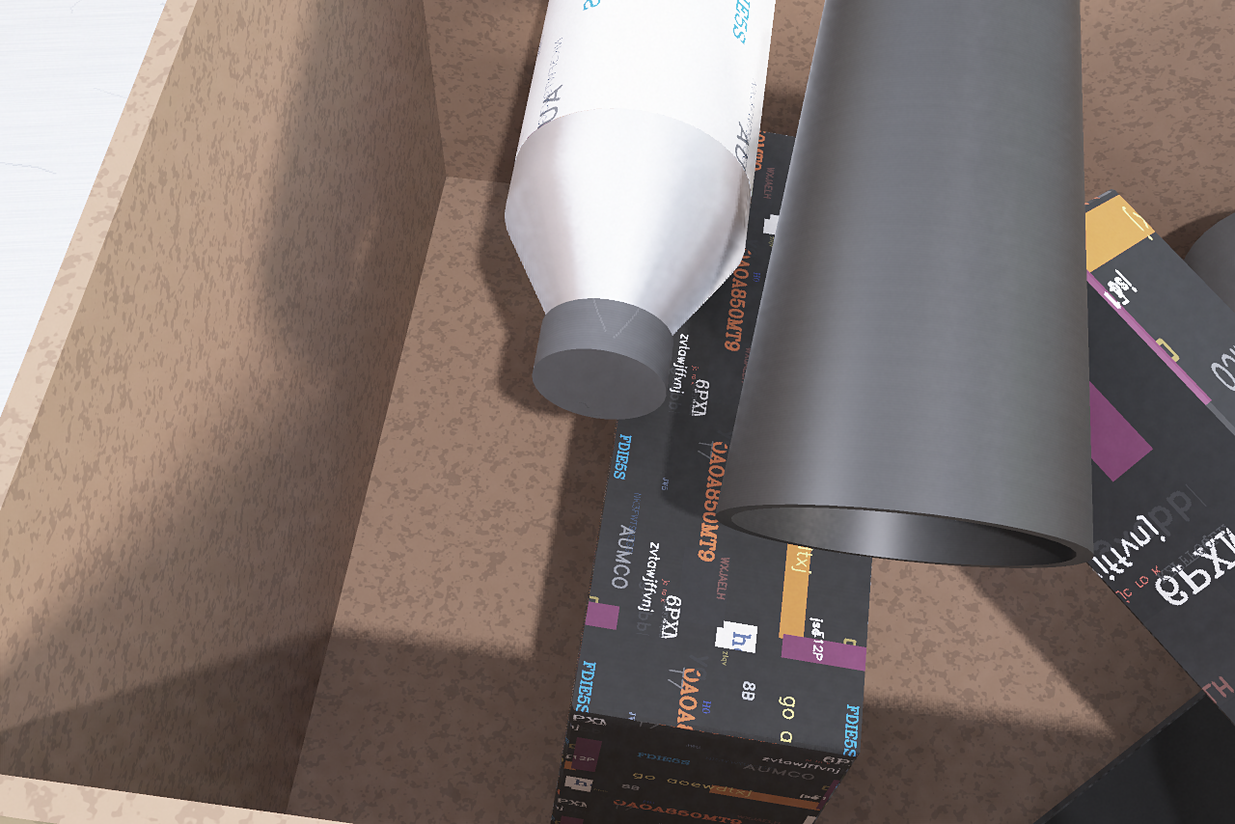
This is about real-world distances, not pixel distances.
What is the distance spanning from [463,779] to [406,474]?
0.10m

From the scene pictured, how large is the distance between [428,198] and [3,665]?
304 mm

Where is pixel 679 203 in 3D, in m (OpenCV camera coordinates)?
(0.014, -0.046, 0.355)

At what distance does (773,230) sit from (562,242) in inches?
3.10

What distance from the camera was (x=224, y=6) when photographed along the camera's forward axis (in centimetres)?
31.4

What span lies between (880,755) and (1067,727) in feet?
0.18

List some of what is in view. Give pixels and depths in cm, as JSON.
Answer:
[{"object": "cup", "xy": [927, 296], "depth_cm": 27.6}]

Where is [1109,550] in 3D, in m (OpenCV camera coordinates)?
(0.102, 0.029, 0.337)

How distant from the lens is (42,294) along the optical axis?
0.53 metres

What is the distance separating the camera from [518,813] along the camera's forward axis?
44.0 centimetres

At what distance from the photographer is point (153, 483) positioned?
307 millimetres

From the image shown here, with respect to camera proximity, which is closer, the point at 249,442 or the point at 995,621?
the point at 249,442

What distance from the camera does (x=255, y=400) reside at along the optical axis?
0.37 m

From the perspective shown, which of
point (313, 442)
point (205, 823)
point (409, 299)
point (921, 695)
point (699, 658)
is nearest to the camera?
point (205, 823)

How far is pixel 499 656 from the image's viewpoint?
18.26 inches

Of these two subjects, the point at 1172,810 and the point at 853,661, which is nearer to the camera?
the point at 853,661

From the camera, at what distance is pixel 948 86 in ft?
0.94

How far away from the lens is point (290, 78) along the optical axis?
363mm
